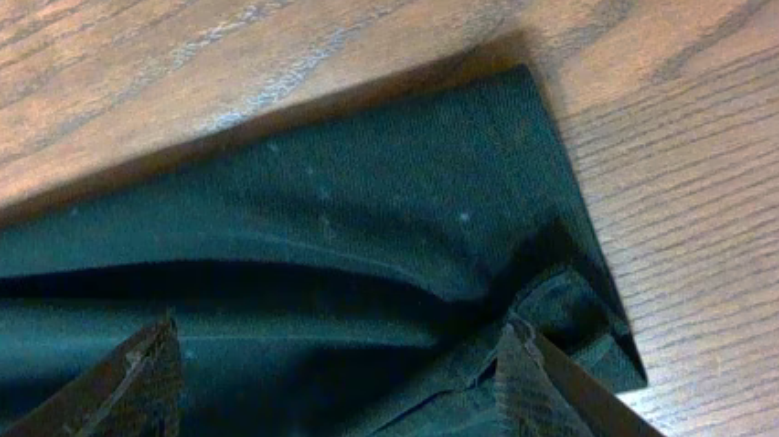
### How far ahead of the fingertips, along the approach axis, is the dark fabric at x=339, y=251? I need it in meters. Number only.
0.091

